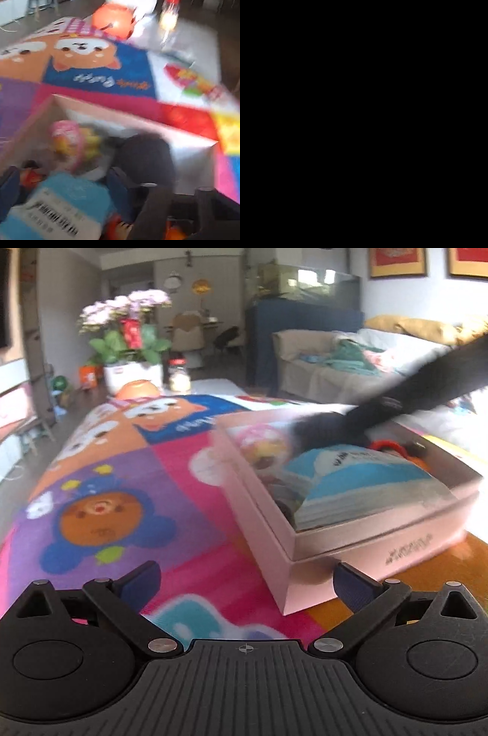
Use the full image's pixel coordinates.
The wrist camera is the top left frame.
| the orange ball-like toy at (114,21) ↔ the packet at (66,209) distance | 74.0 centimeters |
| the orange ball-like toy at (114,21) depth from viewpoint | 82.1 centimeters |
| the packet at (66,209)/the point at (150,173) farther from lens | the point at (150,173) |
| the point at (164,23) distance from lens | 115.0 centimeters |
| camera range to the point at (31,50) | 47.7 centimeters |
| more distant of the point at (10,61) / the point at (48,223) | the point at (10,61) |
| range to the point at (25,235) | 17.5 centimeters |
